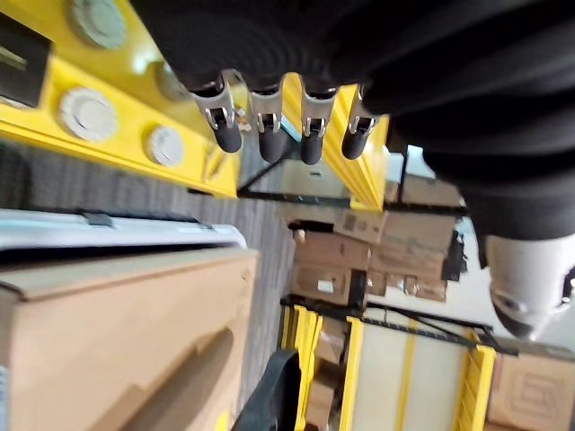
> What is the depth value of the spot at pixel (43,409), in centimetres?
20.5 cm.
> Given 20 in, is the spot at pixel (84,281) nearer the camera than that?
Yes.
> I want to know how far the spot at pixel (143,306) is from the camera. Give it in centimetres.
26.8 cm.
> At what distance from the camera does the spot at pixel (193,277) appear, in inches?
13.0 in.
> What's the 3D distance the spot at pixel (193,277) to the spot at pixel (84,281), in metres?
0.118 m.
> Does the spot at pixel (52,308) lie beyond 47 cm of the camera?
No.
